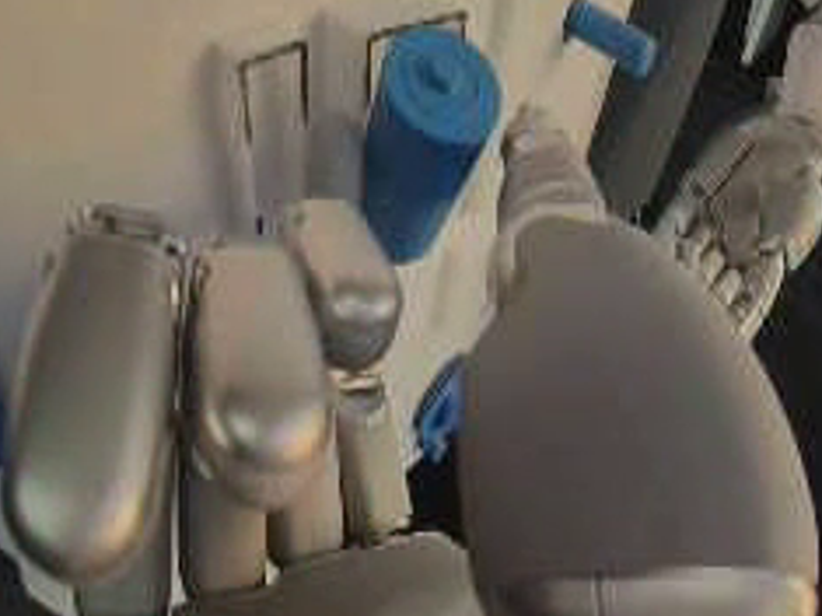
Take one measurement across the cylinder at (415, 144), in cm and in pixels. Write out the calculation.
Real span ≈ 2.9 cm
Edge pixels: (370, 129), (472, 163)
Span in pixels = √((472 − 370)² + (163 − 129)²) = 108 px
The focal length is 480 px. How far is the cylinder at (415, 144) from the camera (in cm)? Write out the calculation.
Depth = focal length × real span / span in pixels = 480 × 2.9 / 108 = 12.9 cm
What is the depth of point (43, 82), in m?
0.080
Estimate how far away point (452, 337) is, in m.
0.308
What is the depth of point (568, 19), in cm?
21.2
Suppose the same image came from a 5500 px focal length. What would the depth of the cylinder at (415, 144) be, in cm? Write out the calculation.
Depth = focal length × real span / span in pixels = 5500 × 2.9 / 108 = 147.7 cm
